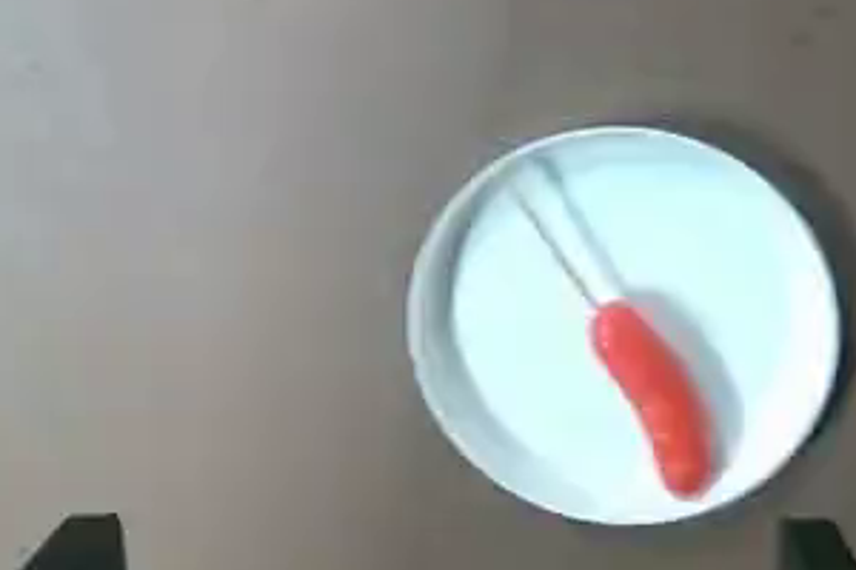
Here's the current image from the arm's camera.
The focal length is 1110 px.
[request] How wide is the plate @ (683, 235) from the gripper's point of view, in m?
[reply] 0.185 meters.
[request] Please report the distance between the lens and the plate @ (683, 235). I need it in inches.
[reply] 18.7 inches.
